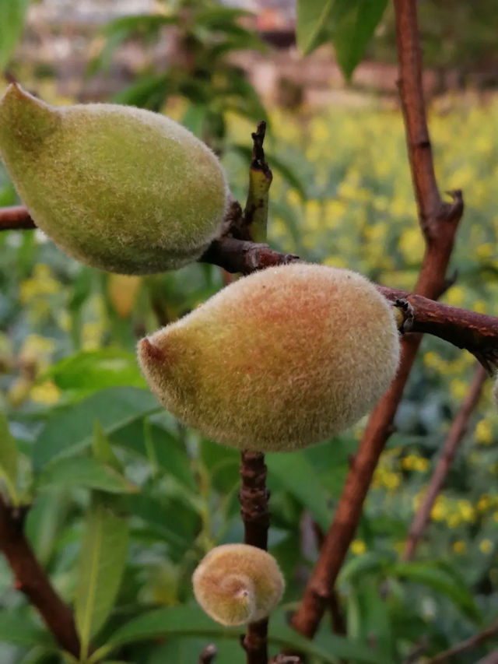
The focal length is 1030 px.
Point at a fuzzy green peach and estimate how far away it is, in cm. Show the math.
Pixel: (276, 359)
Opposite edges: (150, 387), (395, 331)
Span in the image = √((395 - 150)² + (387 - 331)²) = 251 px
Actual span ≈ 3.9 cm
Depth = focal length · actual span / span in the image = 1030 · 3.9 / 251 = 16.0 cm
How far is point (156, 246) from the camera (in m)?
0.178
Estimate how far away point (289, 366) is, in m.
0.157
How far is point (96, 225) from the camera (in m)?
0.173
